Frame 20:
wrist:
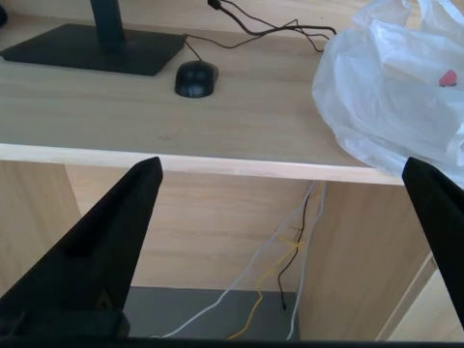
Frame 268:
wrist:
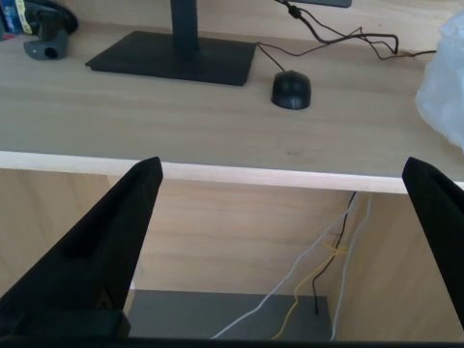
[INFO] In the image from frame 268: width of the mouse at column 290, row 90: 49 mm
